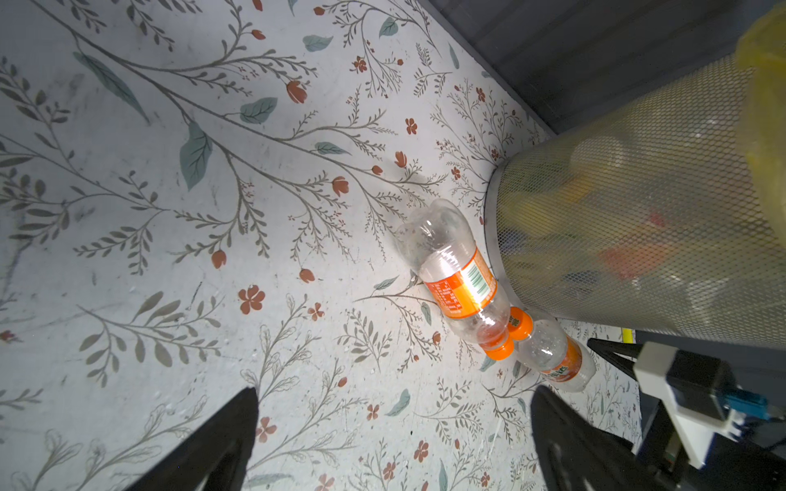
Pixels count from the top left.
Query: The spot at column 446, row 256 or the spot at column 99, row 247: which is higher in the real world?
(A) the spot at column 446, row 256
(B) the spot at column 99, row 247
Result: (A) the spot at column 446, row 256
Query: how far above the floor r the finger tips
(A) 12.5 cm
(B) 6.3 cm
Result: (A) 12.5 cm
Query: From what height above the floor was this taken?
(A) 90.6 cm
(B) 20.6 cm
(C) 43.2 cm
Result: (B) 20.6 cm
